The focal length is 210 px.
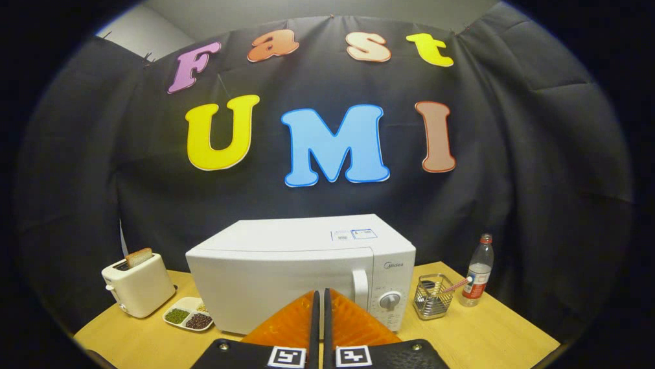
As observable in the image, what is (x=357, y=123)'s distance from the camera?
2.271ft

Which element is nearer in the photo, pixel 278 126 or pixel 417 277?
pixel 417 277

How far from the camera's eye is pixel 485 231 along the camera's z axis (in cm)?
60.2

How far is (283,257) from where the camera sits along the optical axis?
29.7 centimetres

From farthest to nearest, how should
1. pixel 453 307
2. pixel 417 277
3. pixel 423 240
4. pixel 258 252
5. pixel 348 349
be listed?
pixel 423 240, pixel 417 277, pixel 453 307, pixel 258 252, pixel 348 349

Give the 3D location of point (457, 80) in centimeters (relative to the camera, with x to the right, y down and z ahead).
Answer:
(53.7, -52.2, 66.6)

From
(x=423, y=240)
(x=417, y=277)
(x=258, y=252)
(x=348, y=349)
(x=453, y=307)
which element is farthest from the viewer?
(x=423, y=240)

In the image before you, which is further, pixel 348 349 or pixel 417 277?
pixel 417 277

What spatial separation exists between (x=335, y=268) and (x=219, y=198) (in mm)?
566

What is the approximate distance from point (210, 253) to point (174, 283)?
47.1 cm

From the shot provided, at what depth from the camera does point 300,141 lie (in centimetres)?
70.1

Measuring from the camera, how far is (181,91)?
0.694 m

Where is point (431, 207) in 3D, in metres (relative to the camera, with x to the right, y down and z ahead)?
(0.364, 0.083, 0.680)

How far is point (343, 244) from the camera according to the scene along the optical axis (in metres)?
0.338

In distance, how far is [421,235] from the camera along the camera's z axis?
674 mm

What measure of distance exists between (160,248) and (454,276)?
3.683 feet

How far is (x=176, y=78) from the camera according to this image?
0.696m

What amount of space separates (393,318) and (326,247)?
211mm

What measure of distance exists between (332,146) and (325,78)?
31.2 centimetres

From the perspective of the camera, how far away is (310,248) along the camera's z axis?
0.326 metres

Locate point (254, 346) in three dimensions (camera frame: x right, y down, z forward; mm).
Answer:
(-30, 75, 58)

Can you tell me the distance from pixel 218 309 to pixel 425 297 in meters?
0.456
